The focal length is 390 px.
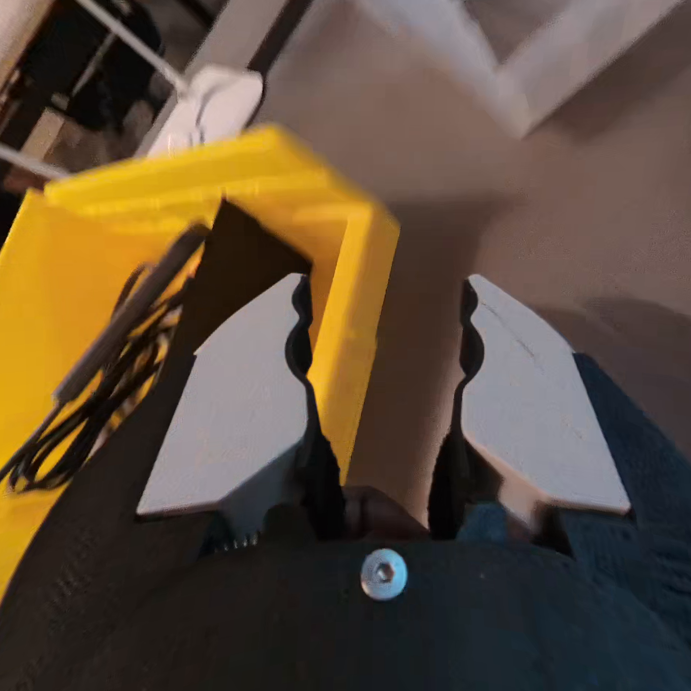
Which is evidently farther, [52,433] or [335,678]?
[52,433]

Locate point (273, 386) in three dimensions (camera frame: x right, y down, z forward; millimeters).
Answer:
(-14, 8, 86)

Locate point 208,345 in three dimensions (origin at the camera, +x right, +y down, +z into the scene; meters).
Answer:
(-0.032, -0.001, 0.099)

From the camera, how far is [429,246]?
21.0cm

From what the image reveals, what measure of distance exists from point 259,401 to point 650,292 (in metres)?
0.15

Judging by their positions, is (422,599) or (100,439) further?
(100,439)

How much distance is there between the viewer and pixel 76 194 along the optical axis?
0.28 meters

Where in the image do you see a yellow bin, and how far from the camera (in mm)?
(50, 295), 328 mm

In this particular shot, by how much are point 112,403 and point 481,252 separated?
247 mm

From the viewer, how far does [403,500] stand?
7.49 inches

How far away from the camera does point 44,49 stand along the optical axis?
1.25 metres

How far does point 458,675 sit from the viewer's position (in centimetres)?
4.4

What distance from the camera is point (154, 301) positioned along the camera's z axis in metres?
0.21

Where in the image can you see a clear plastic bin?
(426, 9)

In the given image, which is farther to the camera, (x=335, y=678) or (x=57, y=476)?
(x=57, y=476)

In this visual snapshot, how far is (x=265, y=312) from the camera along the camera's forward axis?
0.354 ft

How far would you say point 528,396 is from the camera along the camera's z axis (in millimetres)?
77

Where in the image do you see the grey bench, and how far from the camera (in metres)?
[627,295], 0.147 metres

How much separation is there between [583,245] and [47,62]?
1.75 meters

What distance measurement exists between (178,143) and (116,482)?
43.9 cm
